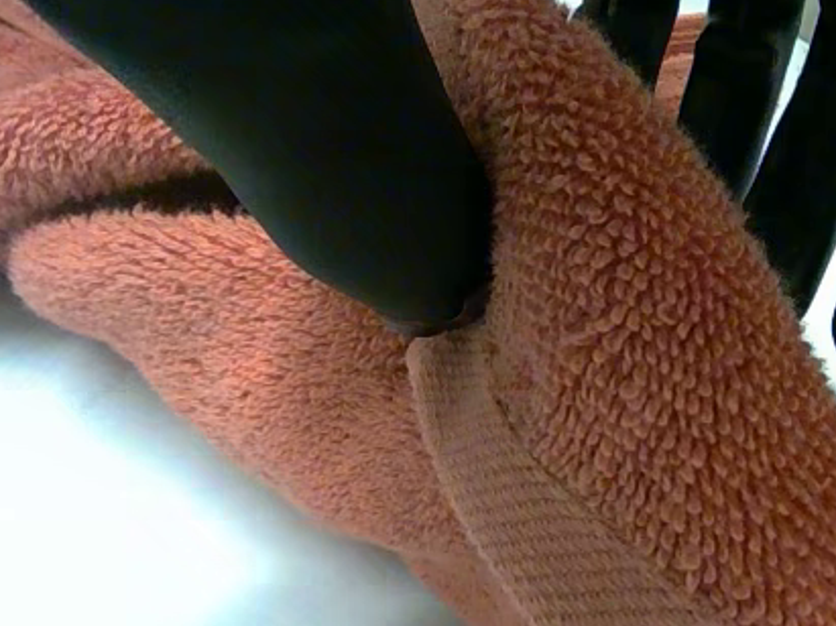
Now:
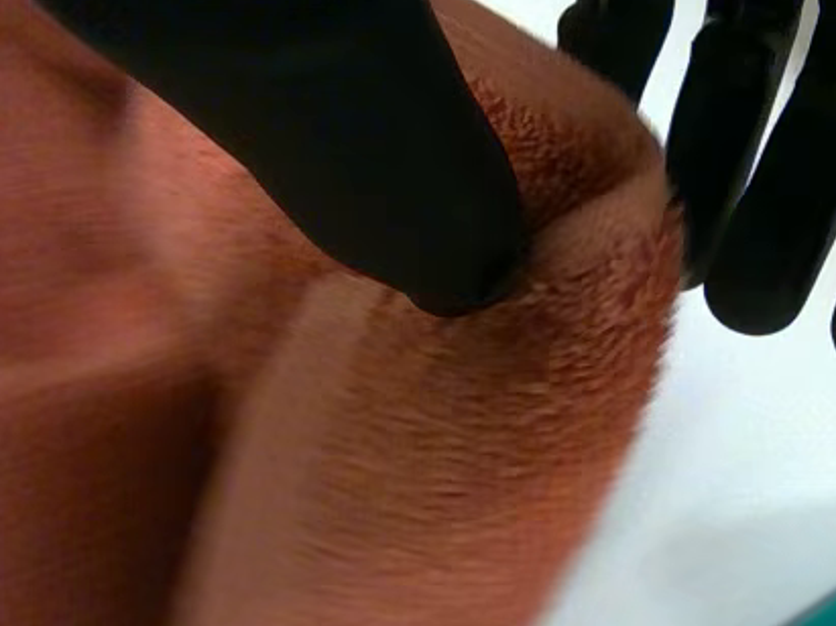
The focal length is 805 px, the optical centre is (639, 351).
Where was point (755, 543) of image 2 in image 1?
out of view
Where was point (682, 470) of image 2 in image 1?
out of view
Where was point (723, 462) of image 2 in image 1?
out of view
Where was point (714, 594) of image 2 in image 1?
out of view
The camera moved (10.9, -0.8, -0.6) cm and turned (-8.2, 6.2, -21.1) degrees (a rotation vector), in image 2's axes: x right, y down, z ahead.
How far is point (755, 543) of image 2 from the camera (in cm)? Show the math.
In image 1: out of view, so can't triangulate
Depth by eye ~ 37.0 cm
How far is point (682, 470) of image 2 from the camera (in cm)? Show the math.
In image 1: out of view, so can't triangulate
Depth by eye ~ 35.9 cm
